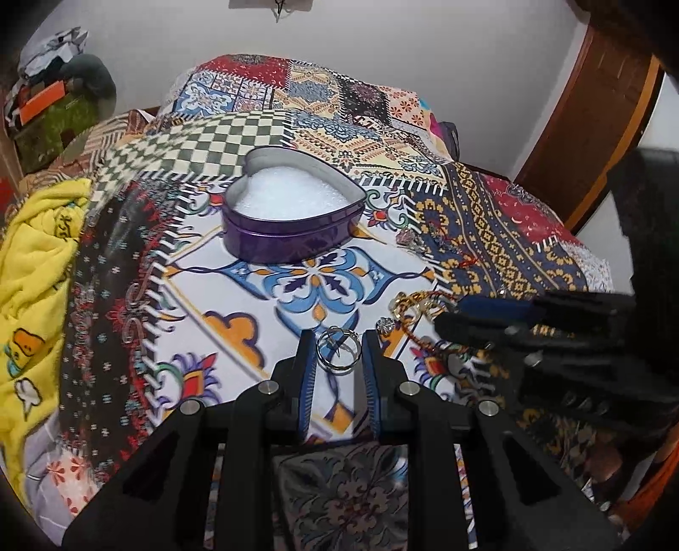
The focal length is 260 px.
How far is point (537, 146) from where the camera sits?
1457mm

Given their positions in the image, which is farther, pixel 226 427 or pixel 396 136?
pixel 396 136

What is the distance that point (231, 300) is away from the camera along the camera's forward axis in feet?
0.433

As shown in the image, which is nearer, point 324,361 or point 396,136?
point 324,361

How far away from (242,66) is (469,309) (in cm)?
71.7

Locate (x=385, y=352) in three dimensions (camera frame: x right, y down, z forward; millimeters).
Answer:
(26, 45, 143)

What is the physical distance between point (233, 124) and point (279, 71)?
49.0 cm

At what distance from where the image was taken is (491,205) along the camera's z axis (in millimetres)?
284

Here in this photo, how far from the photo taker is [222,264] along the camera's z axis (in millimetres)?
152

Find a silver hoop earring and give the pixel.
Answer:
(337,353)

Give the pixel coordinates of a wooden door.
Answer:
(594,127)

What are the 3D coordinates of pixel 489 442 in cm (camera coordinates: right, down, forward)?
(4.0, 4.5, 5.1)

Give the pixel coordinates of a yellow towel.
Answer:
[30, 271]

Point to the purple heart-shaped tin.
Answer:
[293, 214]

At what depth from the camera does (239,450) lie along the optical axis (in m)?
0.051

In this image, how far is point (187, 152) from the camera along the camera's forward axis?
19.5 cm

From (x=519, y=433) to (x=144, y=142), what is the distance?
0.413 metres

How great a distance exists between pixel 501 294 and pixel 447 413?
0.188 metres

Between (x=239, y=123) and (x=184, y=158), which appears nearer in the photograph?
(x=184, y=158)

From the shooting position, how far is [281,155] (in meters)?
0.200

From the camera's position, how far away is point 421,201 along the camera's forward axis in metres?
0.242
